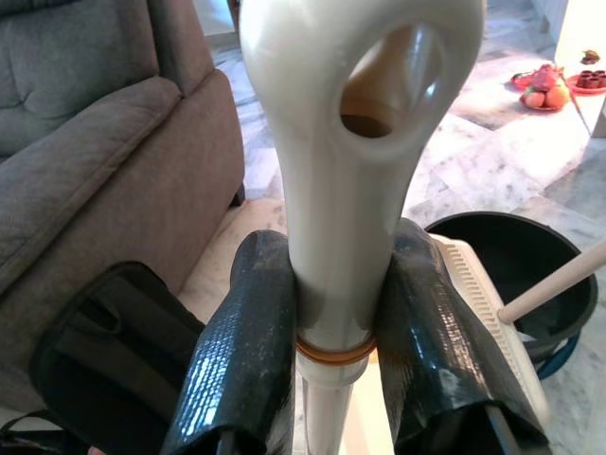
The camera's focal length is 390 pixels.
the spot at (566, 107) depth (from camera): 144.8 cm.
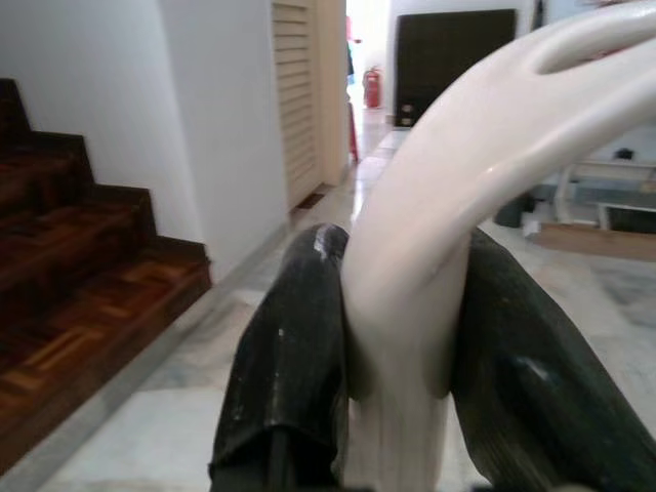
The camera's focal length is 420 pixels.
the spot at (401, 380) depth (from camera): 6.9 cm.
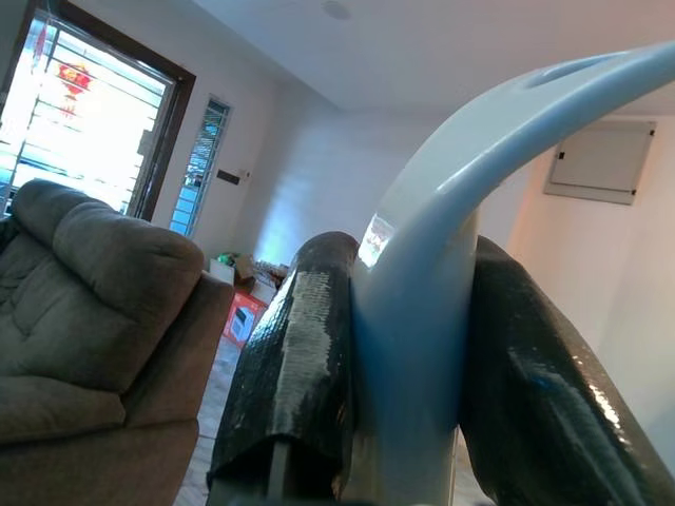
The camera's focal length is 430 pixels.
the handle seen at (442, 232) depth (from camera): 6.1 cm.
